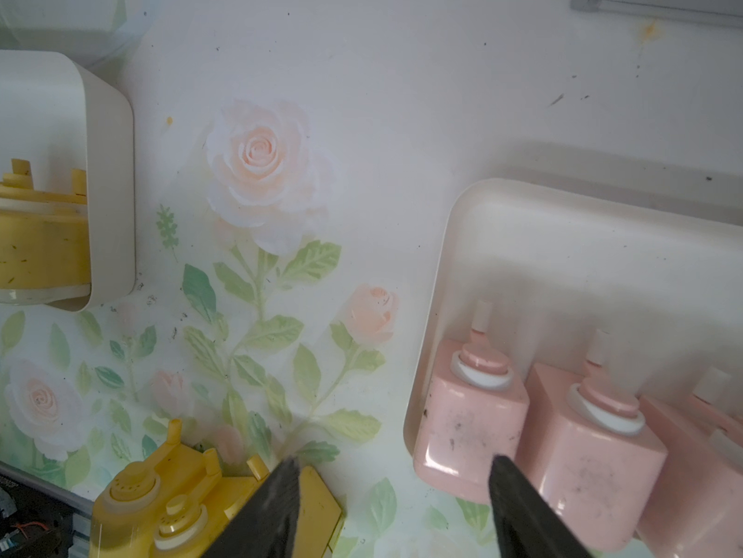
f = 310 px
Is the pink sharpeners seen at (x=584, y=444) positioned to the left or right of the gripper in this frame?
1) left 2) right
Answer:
2) right
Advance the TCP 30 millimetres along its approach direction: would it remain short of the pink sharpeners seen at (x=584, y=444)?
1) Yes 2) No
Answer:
1) Yes
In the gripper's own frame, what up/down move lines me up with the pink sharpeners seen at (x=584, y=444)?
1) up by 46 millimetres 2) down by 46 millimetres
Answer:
2) down by 46 millimetres
